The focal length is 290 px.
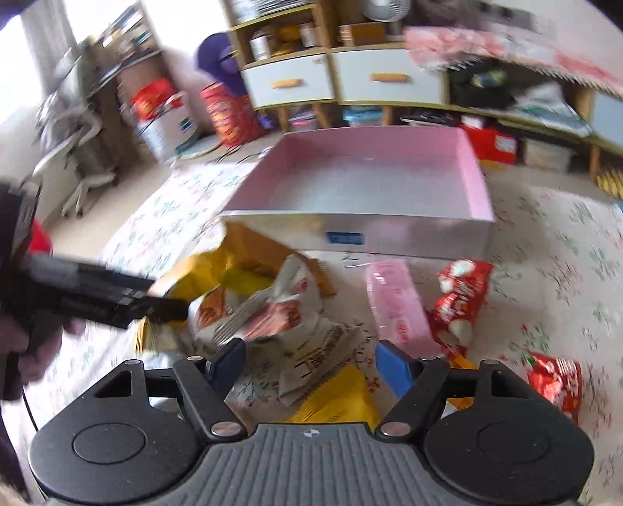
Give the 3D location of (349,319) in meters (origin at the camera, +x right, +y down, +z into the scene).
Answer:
(0.029, 0.035, 0.229)

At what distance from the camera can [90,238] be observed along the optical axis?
1228mm

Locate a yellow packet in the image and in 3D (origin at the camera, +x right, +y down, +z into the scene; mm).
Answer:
(335, 393), at (14, 75, 173)

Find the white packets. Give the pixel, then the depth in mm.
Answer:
(265,311), 182 mm

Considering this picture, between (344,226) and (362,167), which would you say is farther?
(362,167)

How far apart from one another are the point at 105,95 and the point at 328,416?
7.705 ft

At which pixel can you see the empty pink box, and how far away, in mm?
[370,175], 350 mm

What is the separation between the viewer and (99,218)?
52.69 inches

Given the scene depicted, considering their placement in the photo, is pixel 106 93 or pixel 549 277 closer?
pixel 549 277

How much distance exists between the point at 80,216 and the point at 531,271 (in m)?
2.23

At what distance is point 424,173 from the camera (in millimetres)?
330

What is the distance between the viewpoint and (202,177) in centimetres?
47.0

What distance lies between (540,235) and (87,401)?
0.36 meters

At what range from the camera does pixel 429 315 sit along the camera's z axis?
0.654 feet

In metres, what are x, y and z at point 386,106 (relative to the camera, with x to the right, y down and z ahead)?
(0.267, -0.613, 0.897)

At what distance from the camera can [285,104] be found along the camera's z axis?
3.357 feet

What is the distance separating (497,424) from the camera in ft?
0.17

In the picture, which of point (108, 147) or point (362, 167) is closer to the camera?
point (362, 167)

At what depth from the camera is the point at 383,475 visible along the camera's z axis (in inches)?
1.65

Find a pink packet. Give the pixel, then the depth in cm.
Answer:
[397,308], 19.6 cm

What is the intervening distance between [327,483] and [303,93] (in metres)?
1.17
